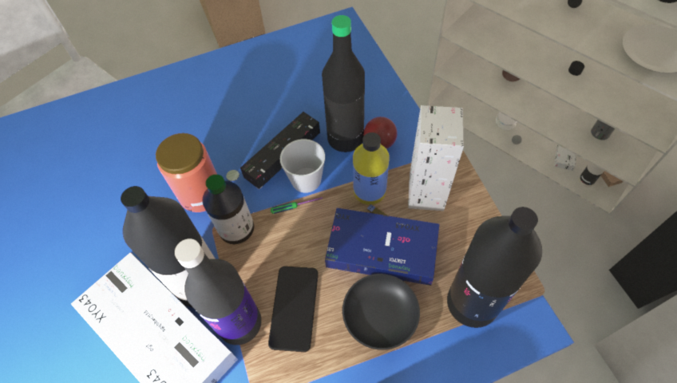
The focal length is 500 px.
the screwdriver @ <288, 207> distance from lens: 95 cm
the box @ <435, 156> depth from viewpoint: 80 cm
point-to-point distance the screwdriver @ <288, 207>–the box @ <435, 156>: 30 cm
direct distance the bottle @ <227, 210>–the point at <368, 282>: 27 cm
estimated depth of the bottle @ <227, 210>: 83 cm
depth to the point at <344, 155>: 102 cm
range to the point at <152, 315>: 81 cm
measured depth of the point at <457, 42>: 183 cm
